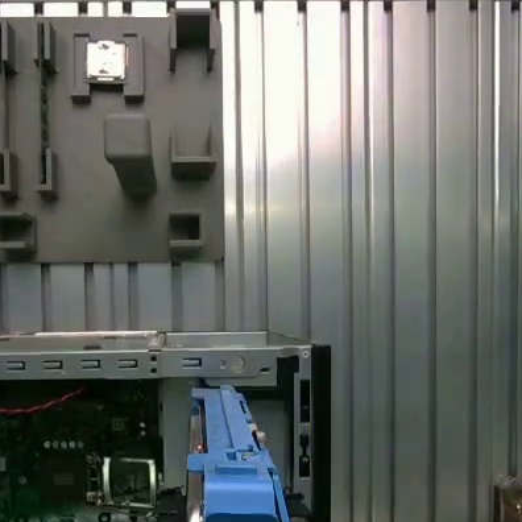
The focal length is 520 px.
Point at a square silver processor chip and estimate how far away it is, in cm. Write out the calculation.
Location: (104, 56)
Endpoints: (106, 41), (106, 81)
Apparent size = 81 - 41 = 40 px
Actual size: about 3.4 cm
Distance = focal length * actual size / apparent size = 520 * 3.4 / 40 = 44.2 cm
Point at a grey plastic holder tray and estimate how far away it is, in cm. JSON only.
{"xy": [107, 104], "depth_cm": 46.0}
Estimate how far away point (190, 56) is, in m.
0.462
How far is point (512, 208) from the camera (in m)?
0.482
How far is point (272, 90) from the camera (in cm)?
47.2
